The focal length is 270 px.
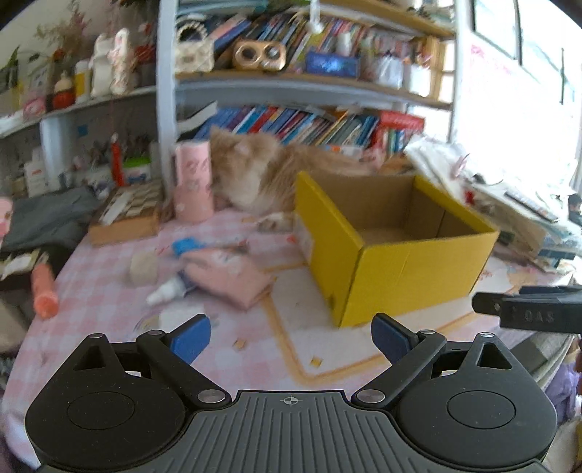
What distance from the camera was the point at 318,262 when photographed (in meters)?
0.355

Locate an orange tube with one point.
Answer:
(45, 291)

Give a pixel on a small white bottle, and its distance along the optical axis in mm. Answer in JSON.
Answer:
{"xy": [168, 291], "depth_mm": 314}

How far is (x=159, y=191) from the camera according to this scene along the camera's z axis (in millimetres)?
576

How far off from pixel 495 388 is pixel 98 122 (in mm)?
1091

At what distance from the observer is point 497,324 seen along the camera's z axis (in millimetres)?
303

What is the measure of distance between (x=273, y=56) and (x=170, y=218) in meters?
0.480

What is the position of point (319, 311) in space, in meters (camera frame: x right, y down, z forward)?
(0.034, 0.075, 0.330)

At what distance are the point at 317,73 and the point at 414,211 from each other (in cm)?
46.6

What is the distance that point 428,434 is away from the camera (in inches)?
1.69

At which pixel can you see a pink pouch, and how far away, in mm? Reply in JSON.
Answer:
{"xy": [227, 278], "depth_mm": 334}

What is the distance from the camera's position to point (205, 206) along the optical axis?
52.8 cm

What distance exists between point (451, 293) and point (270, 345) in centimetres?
25.6

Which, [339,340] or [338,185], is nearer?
[339,340]

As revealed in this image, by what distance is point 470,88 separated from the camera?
1.029 meters

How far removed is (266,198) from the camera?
0.568m

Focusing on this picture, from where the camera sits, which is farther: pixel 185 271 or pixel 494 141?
pixel 494 141

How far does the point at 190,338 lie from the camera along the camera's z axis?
106 mm

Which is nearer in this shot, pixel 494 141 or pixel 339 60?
pixel 339 60

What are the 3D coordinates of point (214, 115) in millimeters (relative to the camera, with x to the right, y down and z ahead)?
(-215, -372, 662)

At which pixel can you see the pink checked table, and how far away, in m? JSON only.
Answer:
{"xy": [232, 338], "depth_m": 0.284}
